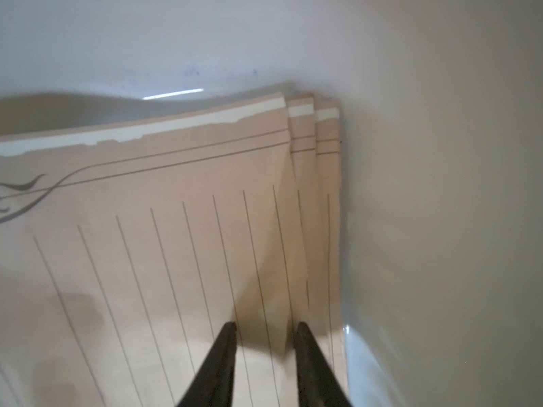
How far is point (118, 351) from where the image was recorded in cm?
10.3

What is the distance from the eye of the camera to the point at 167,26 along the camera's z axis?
82 millimetres

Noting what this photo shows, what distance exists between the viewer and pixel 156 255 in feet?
0.317

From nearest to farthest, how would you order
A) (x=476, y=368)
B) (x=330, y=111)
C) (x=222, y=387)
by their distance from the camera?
(x=222, y=387), (x=330, y=111), (x=476, y=368)

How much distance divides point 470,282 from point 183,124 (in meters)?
0.141

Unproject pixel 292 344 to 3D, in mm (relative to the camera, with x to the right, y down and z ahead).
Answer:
(9, 58, 101)

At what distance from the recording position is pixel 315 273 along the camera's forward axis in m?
0.107

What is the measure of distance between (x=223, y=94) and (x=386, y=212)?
3.26 inches

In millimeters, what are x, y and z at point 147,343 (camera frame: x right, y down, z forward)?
(-60, 63, 106)

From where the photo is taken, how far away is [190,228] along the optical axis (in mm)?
97

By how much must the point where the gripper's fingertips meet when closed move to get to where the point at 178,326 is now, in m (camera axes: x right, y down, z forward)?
(-0.041, 0.004, 0.013)

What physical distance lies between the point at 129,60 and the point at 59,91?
2.8 cm

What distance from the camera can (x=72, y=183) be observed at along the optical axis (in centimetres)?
8.2

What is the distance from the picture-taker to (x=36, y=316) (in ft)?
0.288

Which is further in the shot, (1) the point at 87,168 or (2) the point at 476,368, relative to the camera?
(2) the point at 476,368

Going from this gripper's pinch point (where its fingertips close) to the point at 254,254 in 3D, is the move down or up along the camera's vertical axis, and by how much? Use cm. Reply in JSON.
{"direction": "up", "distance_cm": 2.9}

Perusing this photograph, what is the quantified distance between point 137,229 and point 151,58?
0.062m

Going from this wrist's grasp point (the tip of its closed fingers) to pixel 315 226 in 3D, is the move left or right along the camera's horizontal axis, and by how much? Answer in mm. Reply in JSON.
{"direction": "right", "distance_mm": 24}

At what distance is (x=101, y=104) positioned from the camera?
82mm

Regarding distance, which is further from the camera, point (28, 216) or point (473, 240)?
point (473, 240)

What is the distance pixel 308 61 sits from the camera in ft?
0.294

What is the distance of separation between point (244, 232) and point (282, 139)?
41 millimetres

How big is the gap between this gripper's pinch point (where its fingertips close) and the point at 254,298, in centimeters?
1.8

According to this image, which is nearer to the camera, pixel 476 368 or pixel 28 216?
pixel 28 216

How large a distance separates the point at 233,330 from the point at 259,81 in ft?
0.297

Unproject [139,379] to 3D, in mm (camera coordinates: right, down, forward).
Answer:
(-65, 82, 109)

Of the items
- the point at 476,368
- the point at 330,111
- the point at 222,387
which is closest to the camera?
the point at 222,387
